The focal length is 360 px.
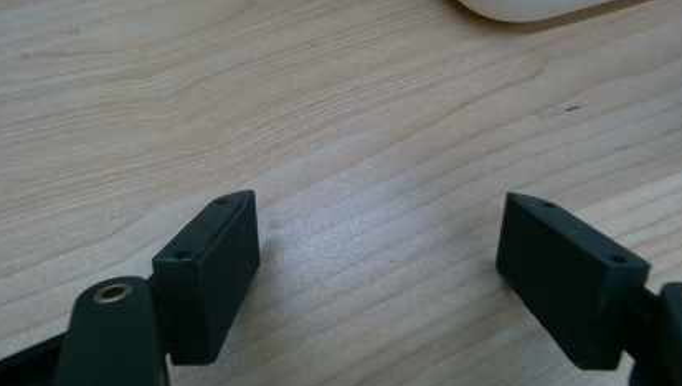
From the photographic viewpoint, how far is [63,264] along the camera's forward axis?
10.6cm

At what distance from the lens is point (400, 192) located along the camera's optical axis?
11.8 centimetres

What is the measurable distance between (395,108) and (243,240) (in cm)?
7.9

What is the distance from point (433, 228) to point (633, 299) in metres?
0.06

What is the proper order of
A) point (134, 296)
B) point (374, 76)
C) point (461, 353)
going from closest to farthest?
point (134, 296) < point (461, 353) < point (374, 76)

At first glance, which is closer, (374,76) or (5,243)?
(5,243)

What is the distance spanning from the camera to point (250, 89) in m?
0.14

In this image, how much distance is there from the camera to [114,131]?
13.0 centimetres

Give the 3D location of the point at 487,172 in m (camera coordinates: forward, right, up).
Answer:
(0.121, 0.050, 0.007)

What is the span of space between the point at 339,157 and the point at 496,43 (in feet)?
0.29

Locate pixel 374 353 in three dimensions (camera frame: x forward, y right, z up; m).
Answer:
(0.094, 0.009, -0.043)

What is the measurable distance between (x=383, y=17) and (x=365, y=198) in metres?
0.09

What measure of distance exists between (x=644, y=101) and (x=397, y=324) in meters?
0.13

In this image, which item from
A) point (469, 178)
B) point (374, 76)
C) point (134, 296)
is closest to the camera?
point (134, 296)

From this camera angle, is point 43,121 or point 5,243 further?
point 43,121

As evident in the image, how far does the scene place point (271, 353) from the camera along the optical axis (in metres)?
0.10

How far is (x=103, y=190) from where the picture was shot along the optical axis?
118mm

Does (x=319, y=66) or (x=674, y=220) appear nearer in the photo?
(x=674, y=220)

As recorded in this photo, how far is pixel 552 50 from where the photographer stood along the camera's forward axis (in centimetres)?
15.0

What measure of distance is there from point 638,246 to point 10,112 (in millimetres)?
220

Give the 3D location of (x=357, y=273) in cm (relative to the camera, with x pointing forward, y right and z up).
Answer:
(10.5, 0.5, -2.3)

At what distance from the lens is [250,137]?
5.06 inches

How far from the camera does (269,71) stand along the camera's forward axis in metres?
0.14
